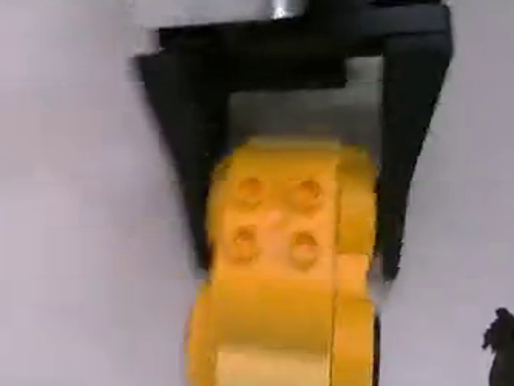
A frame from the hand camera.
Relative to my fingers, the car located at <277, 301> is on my right.
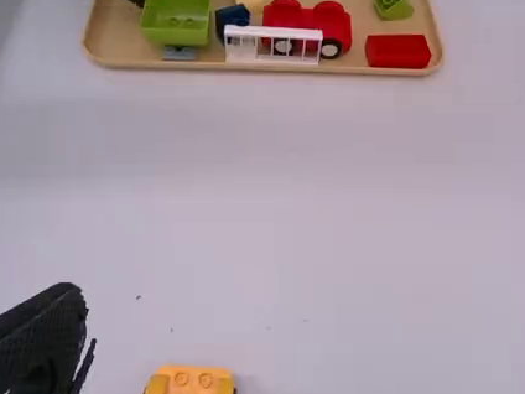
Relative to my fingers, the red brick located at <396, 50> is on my right.
